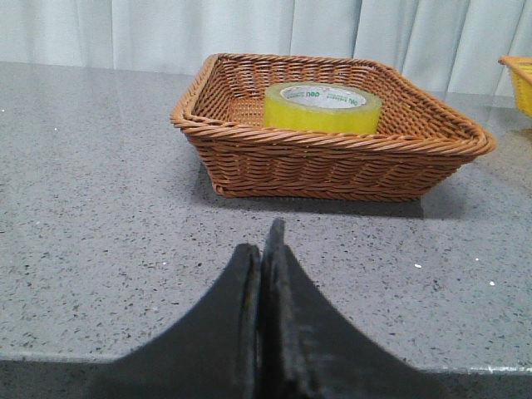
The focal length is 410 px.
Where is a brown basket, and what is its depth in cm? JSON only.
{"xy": [424, 140], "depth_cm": 28.3}
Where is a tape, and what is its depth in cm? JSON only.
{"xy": [298, 105], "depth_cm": 35.0}
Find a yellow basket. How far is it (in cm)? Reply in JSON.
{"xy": [519, 66], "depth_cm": 60.6}
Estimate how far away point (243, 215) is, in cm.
30.3
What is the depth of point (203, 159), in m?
0.300
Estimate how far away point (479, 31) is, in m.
0.728
